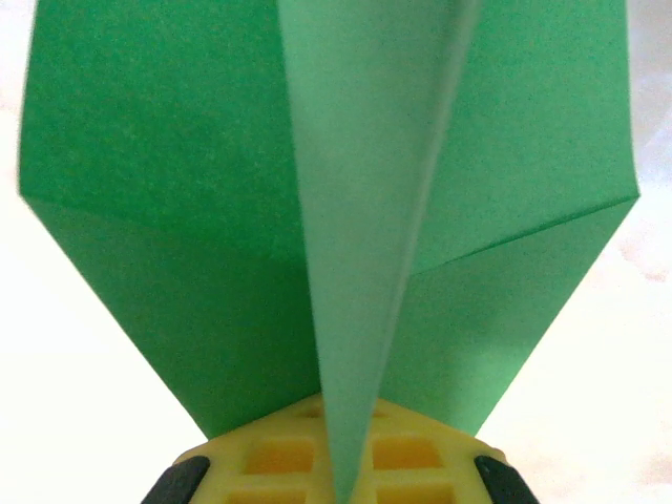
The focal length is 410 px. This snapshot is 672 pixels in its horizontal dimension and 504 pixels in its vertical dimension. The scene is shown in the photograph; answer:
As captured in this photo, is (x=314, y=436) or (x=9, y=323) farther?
(x=9, y=323)

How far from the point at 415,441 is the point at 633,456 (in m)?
0.11

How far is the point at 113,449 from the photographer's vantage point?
13.0cm

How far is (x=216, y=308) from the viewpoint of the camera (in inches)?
2.46

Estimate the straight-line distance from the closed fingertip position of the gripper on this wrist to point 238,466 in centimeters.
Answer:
3.5

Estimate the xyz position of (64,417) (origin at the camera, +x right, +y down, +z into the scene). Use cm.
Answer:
(-8.4, 5.0, 12.6)

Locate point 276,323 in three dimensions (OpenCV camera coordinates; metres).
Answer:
(-0.010, 0.011, 0.067)

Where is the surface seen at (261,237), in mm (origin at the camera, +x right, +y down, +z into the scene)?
(-11, -3, 61)

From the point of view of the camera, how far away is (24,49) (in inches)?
3.89

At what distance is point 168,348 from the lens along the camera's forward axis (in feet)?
0.20

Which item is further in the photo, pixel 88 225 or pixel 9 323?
pixel 9 323

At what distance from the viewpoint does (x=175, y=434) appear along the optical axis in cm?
12.8

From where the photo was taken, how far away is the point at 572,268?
0.292ft

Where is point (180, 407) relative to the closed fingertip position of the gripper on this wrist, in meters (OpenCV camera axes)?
(-0.049, 0.011, 0.033)

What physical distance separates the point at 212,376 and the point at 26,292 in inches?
3.27

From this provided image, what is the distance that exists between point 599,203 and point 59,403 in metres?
0.16

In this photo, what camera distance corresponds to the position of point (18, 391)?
0.406 ft

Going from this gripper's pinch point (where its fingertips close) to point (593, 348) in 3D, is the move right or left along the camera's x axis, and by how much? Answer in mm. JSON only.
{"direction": "right", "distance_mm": 77}

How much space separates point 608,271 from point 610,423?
52mm

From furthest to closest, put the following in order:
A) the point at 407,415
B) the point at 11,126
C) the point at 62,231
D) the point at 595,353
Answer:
the point at 595,353
the point at 11,126
the point at 407,415
the point at 62,231

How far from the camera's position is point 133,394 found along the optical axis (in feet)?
0.41

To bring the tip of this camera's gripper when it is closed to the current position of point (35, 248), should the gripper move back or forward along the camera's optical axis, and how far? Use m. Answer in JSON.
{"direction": "forward", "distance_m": 0.019}

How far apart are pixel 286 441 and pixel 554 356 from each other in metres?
0.09

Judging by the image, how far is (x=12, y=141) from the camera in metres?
0.10

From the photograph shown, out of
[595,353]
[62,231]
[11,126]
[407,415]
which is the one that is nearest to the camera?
[62,231]

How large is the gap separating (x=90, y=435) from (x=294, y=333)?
10.1 cm

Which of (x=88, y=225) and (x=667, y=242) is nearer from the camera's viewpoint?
(x=88, y=225)
